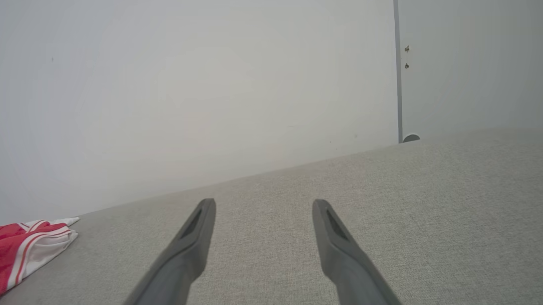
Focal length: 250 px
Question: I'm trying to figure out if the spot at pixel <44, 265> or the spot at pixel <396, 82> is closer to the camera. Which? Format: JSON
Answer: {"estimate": "spot at pixel <44, 265>"}

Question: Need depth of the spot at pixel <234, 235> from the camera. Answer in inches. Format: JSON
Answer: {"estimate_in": 12.1}

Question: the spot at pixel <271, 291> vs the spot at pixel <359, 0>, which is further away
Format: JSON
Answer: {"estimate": "spot at pixel <359, 0>"}

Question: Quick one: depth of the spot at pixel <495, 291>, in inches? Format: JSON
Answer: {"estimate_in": 7.2}

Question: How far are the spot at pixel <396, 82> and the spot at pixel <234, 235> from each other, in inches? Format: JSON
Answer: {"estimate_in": 19.6}

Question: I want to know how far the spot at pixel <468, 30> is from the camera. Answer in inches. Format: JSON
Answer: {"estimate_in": 22.2}

